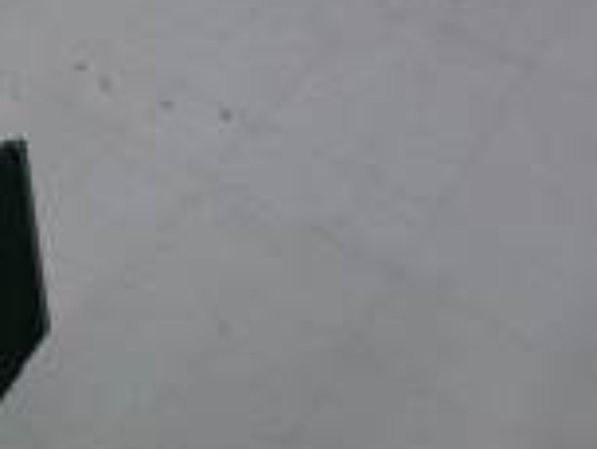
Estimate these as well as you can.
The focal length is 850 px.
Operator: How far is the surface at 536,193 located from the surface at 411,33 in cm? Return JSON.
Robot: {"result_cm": 6.2}
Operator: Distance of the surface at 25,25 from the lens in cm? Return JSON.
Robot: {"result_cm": 22.0}
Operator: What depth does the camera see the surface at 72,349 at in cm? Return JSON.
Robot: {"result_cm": 16.4}
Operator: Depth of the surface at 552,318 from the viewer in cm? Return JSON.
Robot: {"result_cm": 17.4}
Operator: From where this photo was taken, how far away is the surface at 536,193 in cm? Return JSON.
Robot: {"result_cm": 19.5}
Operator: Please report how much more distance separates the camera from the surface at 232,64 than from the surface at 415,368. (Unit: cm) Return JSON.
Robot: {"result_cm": 5.1}
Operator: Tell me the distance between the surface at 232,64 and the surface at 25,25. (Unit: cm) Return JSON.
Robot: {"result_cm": 5.5}
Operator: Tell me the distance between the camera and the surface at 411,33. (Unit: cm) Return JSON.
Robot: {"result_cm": 22.8}
